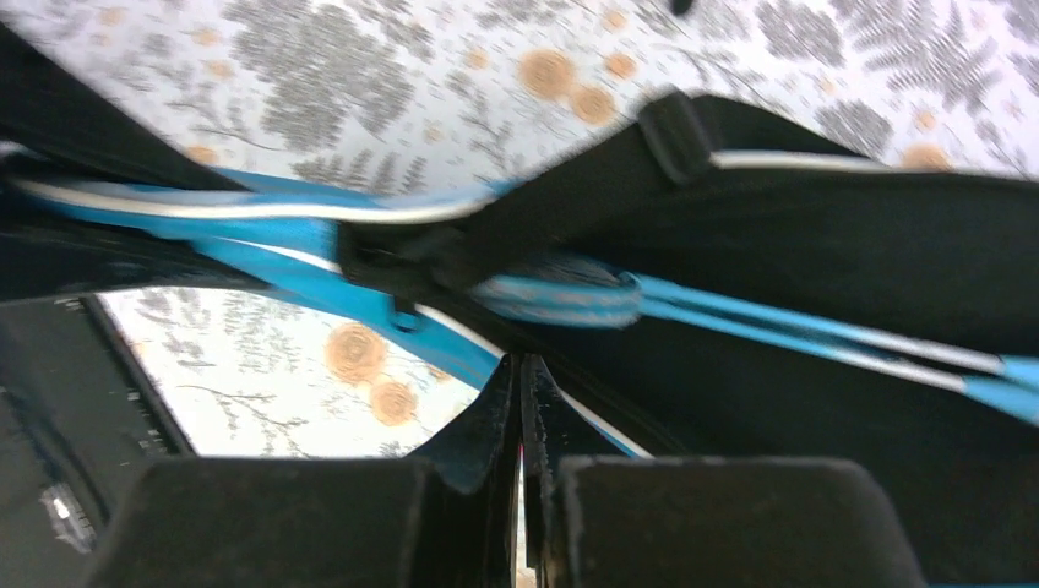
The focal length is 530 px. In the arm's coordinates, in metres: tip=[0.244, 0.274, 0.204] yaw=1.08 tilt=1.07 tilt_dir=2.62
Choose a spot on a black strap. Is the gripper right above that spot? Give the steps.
Black strap: at (651, 162)
Where the gripper would land: (512, 388)
Offset right in the image ≈ 0.031 m
Offset up in the image ≈ 0.045 m
Image right, in the arm's axes = (cos(yaw), sin(yaw)) = (cos(1.08), sin(1.08)) = (0.471, 0.882)
Image up, in the arm's axes = (-sin(yaw), cos(yaw)) = (-0.882, 0.471)
Move = offset right · image right + offset up · image up = 0.031 · (0.471, 0.882) + 0.045 · (-0.882, 0.471) = (-0.025, 0.049) m
New position = tip + move = (0.244, 0.274) + (-0.025, 0.049) = (0.219, 0.323) m
Distance to move = √((-0.025)² + 0.049²) = 0.055 m
Lined up (within 0.02 m)? 0.055 ≥ 0.02, so no
